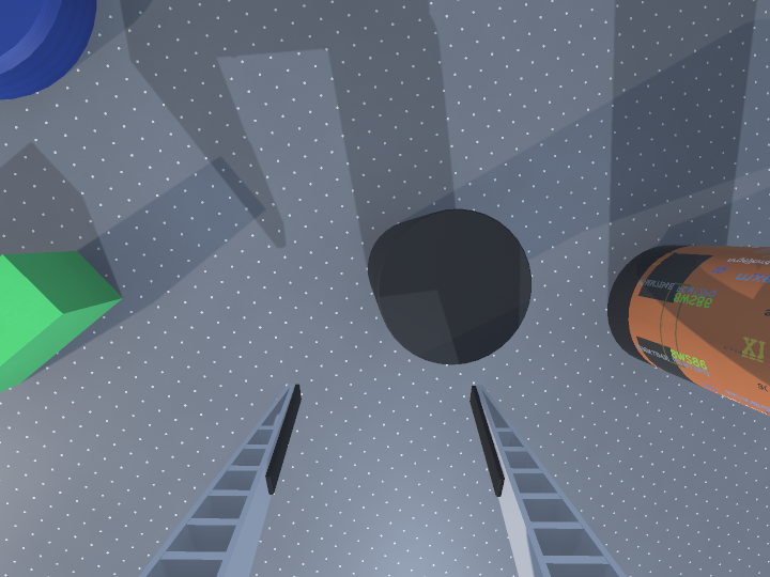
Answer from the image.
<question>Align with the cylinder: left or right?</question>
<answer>right</answer>
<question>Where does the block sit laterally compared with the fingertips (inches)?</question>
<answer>left 4.8</answer>
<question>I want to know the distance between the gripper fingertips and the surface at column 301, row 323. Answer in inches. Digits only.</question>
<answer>2.4</answer>
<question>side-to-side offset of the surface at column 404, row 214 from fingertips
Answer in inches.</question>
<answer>right 0.3</answer>
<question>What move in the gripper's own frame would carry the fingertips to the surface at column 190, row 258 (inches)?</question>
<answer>left 3.5 / up 1.2 / forward 2.1</answer>
